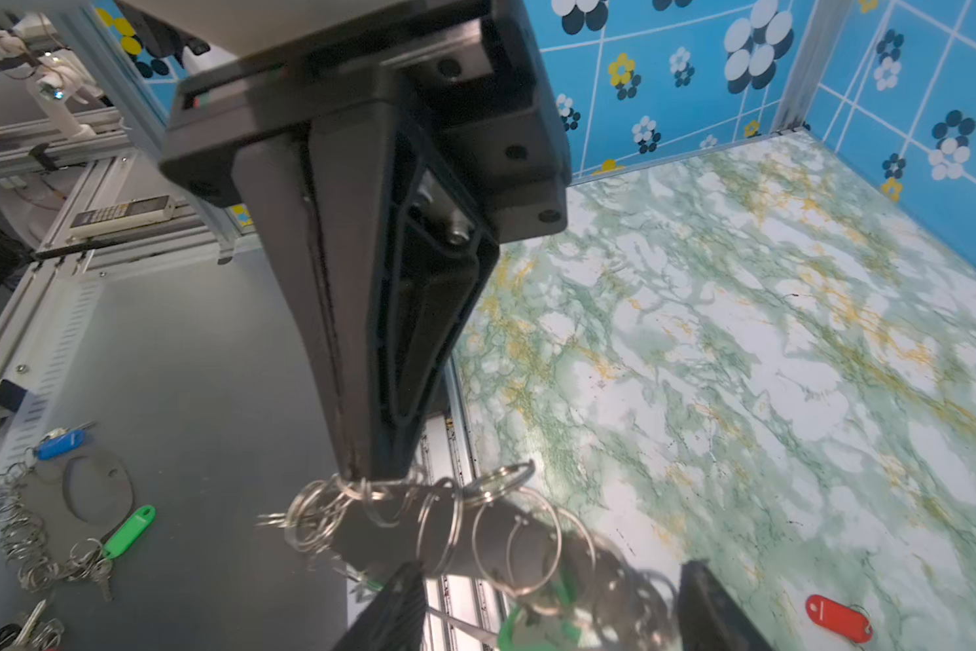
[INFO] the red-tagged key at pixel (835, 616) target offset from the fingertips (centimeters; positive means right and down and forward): [24, 28, 17]
